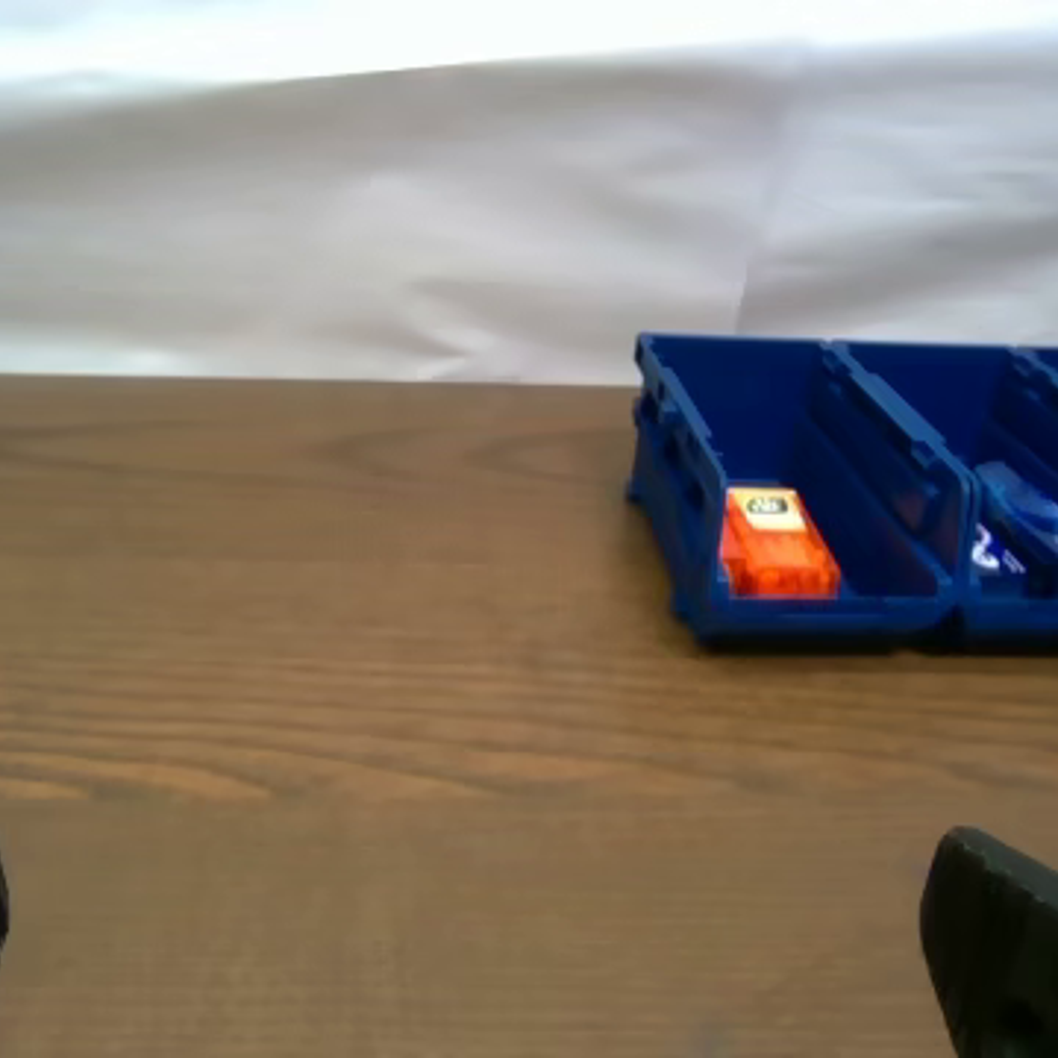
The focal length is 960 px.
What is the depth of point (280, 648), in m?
0.394
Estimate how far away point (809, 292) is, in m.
0.599
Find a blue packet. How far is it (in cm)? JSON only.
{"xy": [1024, 515], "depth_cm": 42.4}
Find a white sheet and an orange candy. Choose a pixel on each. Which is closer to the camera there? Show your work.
White sheet: at (298, 189), depth ≈ 56.2 cm
Orange candy: at (774, 553), depth ≈ 39.7 cm
Comparison: 39.7 < 56.2
Closer: orange candy
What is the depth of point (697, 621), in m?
0.389
